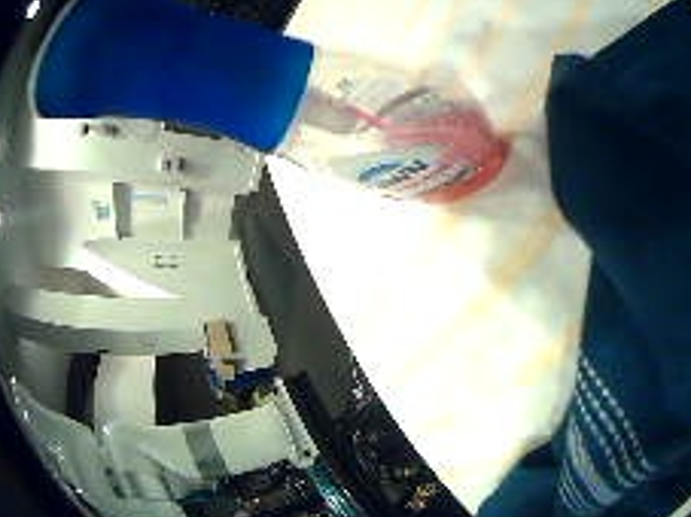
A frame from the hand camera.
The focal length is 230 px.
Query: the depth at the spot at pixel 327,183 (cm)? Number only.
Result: 34.4
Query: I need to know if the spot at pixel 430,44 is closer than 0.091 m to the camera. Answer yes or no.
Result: no
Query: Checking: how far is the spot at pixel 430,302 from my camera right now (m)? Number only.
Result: 0.204
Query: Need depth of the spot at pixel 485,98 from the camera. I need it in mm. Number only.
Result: 145
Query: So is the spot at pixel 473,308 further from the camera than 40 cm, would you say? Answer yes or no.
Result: no
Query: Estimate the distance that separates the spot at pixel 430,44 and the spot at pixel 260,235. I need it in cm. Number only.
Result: 252.7
